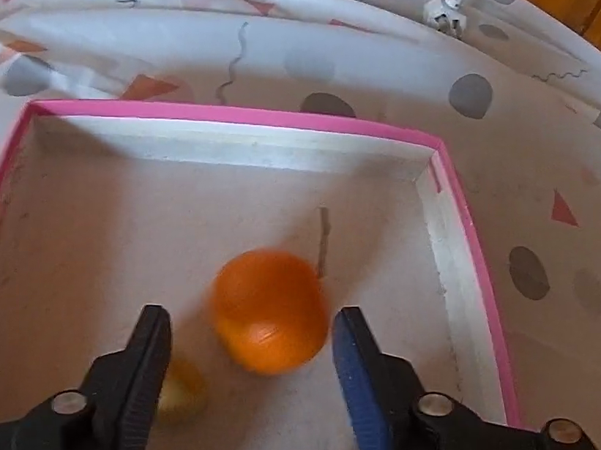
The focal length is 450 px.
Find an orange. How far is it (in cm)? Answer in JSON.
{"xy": [271, 324], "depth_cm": 11.7}
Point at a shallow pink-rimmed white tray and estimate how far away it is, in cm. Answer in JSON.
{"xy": [113, 208], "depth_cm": 17.8}
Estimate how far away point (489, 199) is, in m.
0.217
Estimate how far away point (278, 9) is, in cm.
26.8
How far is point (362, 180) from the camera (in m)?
0.205
